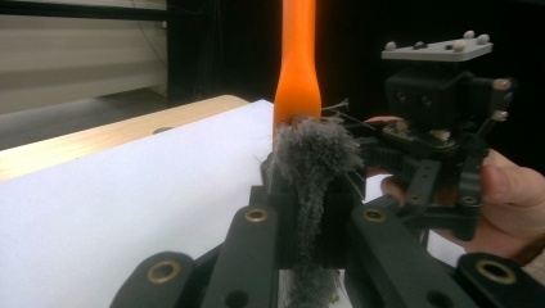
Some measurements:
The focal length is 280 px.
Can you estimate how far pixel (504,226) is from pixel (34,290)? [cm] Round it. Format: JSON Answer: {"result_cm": 34}
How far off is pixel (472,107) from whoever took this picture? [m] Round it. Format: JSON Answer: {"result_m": 0.15}
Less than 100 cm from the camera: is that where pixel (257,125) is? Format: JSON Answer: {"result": true}
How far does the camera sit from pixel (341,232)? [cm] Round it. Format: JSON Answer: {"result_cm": 8}
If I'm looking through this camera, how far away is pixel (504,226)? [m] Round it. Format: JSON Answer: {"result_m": 0.18}
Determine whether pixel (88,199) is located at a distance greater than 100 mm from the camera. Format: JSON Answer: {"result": true}
